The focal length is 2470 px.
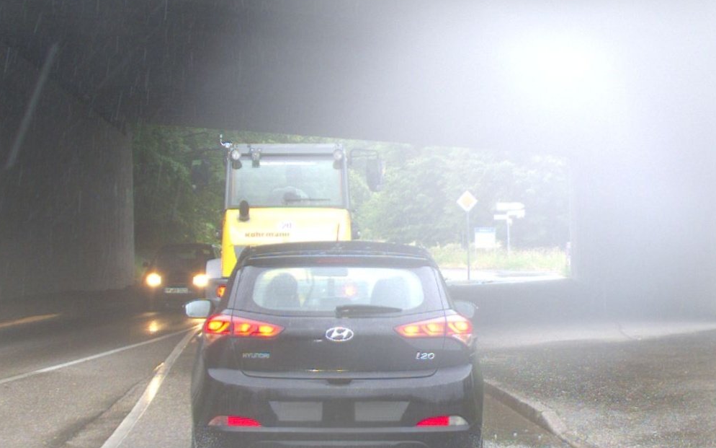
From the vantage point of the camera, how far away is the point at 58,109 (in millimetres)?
59972

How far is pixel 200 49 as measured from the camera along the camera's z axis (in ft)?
197

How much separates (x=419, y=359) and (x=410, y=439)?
45 cm

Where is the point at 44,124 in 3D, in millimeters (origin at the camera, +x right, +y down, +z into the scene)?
(-7309, -2290, 57725)

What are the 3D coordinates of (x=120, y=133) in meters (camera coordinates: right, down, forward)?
(-6.67, -2.54, 69.72)

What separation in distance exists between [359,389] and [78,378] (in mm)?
12173

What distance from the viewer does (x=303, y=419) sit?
13.7m

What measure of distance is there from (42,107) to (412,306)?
4440cm

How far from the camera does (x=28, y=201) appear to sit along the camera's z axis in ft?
181

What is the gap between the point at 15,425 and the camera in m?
19.2

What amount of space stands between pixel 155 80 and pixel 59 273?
8604mm

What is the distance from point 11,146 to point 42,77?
4.47m

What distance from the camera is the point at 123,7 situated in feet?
181

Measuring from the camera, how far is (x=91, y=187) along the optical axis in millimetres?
64436

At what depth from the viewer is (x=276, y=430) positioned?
45.2 feet

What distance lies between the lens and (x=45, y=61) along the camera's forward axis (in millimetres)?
58086

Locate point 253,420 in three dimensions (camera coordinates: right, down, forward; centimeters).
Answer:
(-58, 109, 1378)
